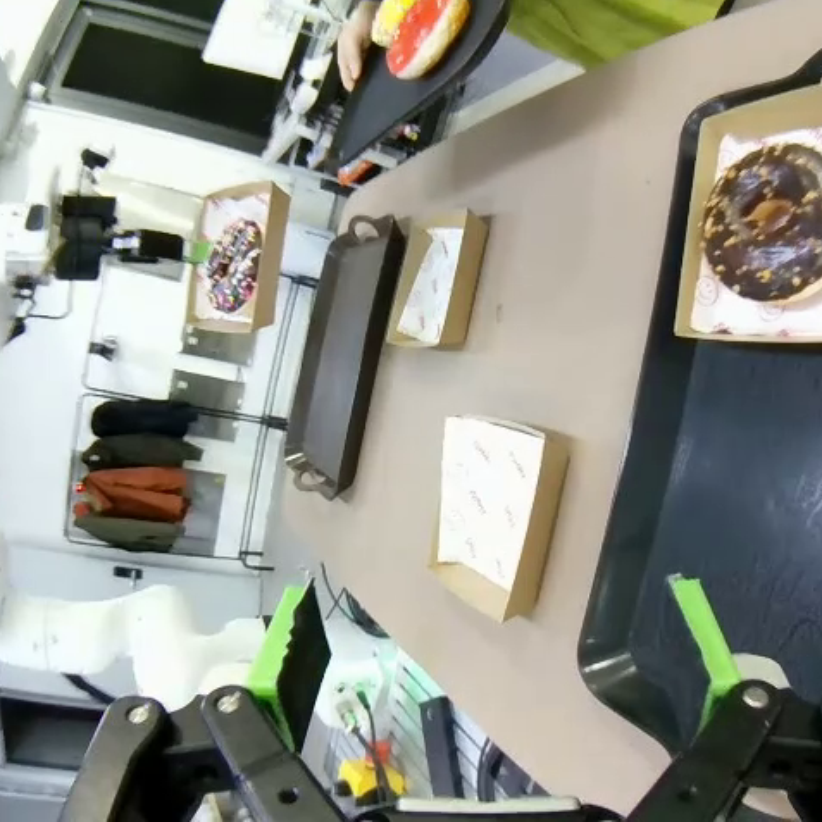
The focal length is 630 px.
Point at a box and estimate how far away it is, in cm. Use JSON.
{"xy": [473, 228], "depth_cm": 60.3}
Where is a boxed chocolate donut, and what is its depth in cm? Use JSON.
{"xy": [791, 249], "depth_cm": 28.1}
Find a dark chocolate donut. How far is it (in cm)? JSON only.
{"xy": [779, 211], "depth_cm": 28.7}
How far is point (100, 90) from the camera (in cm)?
276.6
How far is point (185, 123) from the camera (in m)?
3.10
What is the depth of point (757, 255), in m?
0.30
